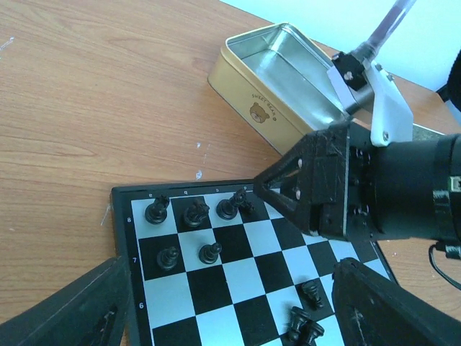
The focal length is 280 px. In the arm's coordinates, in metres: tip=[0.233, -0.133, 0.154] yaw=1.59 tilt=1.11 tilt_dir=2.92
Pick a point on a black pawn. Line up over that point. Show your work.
Black pawn: pixel (209, 252)
Spot straight below the gripper: (152, 324)
Offset right in the picture ≈ 0.035 m
Offset up in the picture ≈ 0.052 m
Picture right, in the arm's axes = (cos(yaw), sin(yaw)) = (cos(1.59), sin(1.59)) = (-0.019, 1.000)
Picture up, in the arm's axes = (-sin(yaw), cos(yaw)) = (-1.000, -0.019)
Move = offset right × picture right + offset up × picture up = 0.035 × (-0.019, 1.000) + 0.052 × (-1.000, -0.019) = (-0.053, 0.034) m
Goal = tip + move = (0.233, -0.133) + (-0.053, 0.034) = (0.180, -0.099) m
Length of the move = √((-0.053)² + 0.034²) = 0.063 m
Lined up to begin with (within 0.02 m)? 0.063 ≥ 0.02, so no
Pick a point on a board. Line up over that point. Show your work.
Board: pixel (235, 300)
Spot straight below the gripper: (152, 324)
Offset right in the picture ≈ 0.062 m
Offset up in the picture ≈ 0.021 m
Picture right, in the arm's axes = (cos(yaw), sin(yaw)) = (cos(1.59), sin(1.59)) = (-0.019, 1.000)
Picture up, in the arm's axes = (-sin(yaw), cos(yaw)) = (-1.000, -0.019)
Move = offset right × picture right + offset up × picture up = 0.062 × (-0.019, 1.000) + 0.021 × (-1.000, -0.019) = (-0.022, 0.062) m
Goal = tip + move = (0.233, -0.133) + (-0.022, 0.062) = (0.211, -0.071) m
Length of the move = √((-0.022)² + 0.062²) = 0.066 m
Lined up to begin with (within 0.02 m)? 0.066 ≥ 0.02, so no
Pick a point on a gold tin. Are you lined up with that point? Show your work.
Gold tin: pixel (269, 71)
Spot straight below the gripper: (152, 324)
Offset right in the picture ≈ 0.130 m
Offset up in the picture ≈ 0.364 m
Picture right, in the arm's axes = (cos(yaw), sin(yaw)) = (cos(1.59), sin(1.59)) = (-0.019, 1.000)
Picture up, in the arm's axes = (-sin(yaw), cos(yaw)) = (-1.000, -0.019)
Move = offset right × picture right + offset up × picture up = 0.130 × (-0.019, 1.000) + 0.364 × (-1.000, -0.019) = (-0.366, 0.123) m
Goal = tip + move = (0.233, -0.133) + (-0.366, 0.123) = (-0.133, -0.010) m
Length of the move = √((-0.366)² + 0.123²) = 0.386 m
Lined up (within 0.02 m)? 0.386 ≥ 0.02, so no
